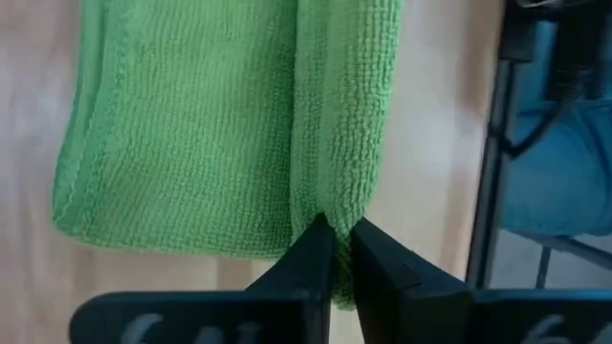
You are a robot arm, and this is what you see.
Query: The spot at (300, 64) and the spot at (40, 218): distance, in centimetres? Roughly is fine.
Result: ~10 cm.
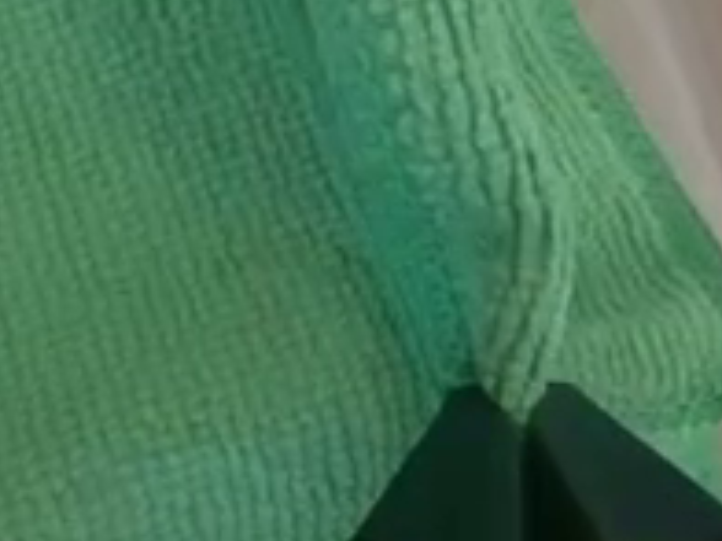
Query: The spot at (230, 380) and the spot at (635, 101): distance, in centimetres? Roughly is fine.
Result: ~7 cm.
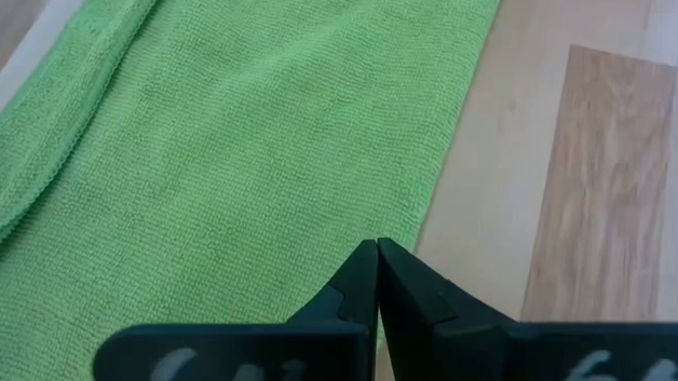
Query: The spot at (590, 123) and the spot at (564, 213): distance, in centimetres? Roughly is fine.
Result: ~4 cm.
